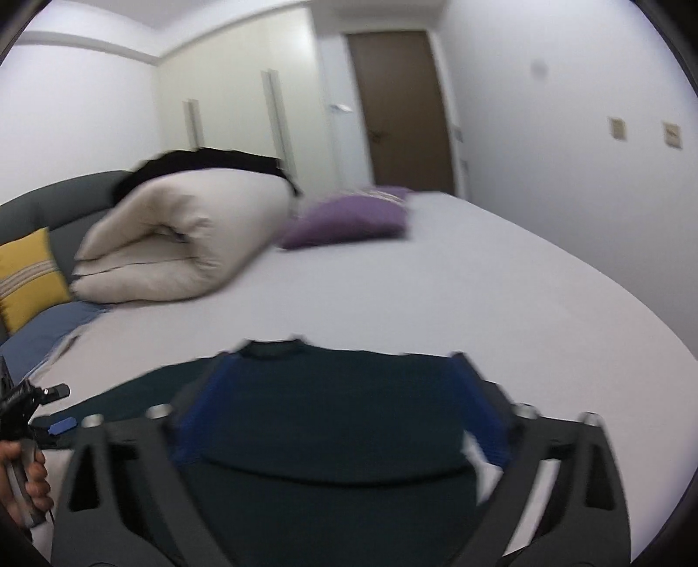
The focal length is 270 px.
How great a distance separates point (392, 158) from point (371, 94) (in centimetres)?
72.3

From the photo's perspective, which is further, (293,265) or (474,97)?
(474,97)

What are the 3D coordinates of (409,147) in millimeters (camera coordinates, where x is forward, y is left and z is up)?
(2438, -645, 1400)

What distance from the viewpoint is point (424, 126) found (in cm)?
232.4

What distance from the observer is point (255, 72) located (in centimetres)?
178.8

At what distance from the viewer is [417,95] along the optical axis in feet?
7.14

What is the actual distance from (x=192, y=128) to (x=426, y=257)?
256.6 centimetres

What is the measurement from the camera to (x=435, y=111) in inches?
88.33

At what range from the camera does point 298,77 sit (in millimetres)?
1887

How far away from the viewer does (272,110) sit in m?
1.98

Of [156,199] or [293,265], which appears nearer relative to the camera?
[156,199]

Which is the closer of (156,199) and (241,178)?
(156,199)

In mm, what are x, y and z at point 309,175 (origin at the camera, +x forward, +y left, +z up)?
(2334, 329, 1014)

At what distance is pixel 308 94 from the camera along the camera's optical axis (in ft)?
6.53

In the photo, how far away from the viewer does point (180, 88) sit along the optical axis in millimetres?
1739

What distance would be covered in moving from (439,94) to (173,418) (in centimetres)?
306.8

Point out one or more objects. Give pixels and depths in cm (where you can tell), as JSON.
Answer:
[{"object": "sweater", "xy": [331, 415]}, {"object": "rolled cream duvet", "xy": [174, 244], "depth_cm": 73.5}, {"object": "purple pillow", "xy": [349, 218], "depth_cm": 87.6}, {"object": "yellow cushion", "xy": [26, 279]}, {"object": "brown door", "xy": [401, 109], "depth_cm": 226.2}]

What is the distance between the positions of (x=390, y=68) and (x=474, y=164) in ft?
4.25
